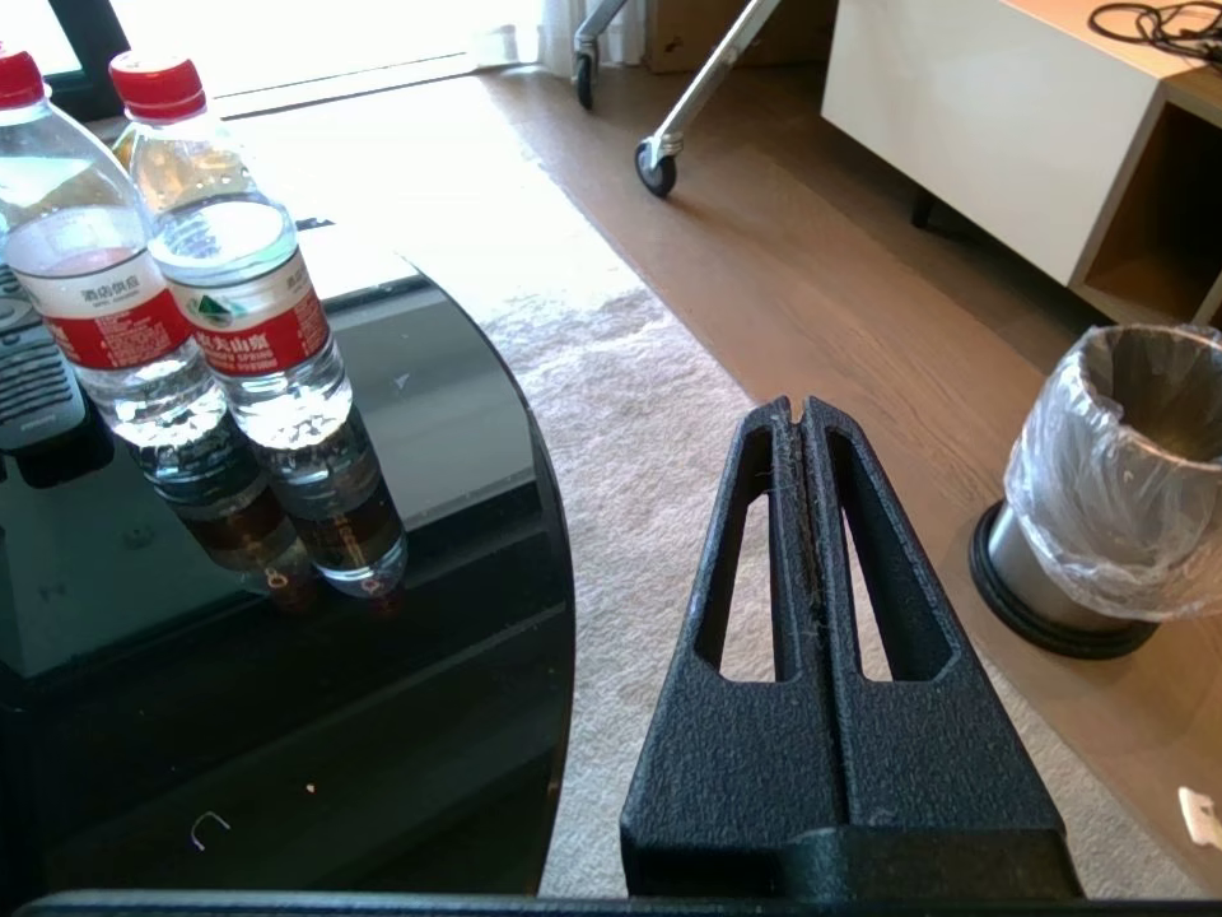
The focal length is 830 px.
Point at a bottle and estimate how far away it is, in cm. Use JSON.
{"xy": [218, 227], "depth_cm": 35.5}
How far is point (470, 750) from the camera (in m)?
0.36
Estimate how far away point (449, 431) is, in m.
0.48
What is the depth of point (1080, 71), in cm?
105.3
